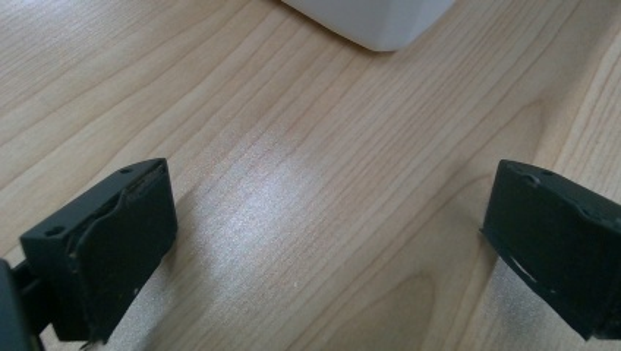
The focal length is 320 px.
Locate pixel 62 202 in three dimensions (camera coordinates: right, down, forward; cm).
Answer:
(-7.8, 0.8, 9.9)

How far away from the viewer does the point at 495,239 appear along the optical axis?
88 mm

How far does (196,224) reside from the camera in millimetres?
98

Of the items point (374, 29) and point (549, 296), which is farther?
point (374, 29)

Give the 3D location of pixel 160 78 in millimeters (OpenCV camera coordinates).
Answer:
(-56, -37, 119)

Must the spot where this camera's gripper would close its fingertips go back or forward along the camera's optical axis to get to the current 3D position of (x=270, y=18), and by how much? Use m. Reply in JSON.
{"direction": "forward", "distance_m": 0.020}

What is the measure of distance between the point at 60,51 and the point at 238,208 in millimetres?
97

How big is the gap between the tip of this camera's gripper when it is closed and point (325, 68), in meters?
0.045

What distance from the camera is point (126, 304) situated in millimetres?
66

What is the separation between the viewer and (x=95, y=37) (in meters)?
0.126

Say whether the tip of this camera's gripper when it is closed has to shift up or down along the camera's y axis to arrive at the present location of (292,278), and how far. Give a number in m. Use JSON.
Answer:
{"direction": "down", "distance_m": 0.028}

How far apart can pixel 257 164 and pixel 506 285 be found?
8.5 cm

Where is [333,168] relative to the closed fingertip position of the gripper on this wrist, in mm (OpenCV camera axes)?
(-2, -4, -6)

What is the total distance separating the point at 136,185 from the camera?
0.231 ft

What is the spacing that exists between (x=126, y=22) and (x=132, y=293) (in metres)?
0.114

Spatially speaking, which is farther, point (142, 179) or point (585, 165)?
point (585, 165)

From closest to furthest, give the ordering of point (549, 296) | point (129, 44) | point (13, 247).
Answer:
point (549, 296) < point (13, 247) < point (129, 44)

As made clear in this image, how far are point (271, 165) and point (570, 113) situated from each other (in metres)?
0.112

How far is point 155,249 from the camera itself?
0.076 m

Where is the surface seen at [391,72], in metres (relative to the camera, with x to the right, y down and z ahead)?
(0.031, -0.040, 0.122)

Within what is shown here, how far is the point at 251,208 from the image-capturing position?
100 millimetres

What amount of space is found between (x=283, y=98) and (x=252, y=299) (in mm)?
69

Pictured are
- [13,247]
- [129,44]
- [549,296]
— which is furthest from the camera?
[129,44]

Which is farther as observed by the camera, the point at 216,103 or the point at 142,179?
the point at 216,103

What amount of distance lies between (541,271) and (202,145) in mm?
101

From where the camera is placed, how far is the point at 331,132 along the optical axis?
111 mm

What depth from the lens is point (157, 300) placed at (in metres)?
0.089
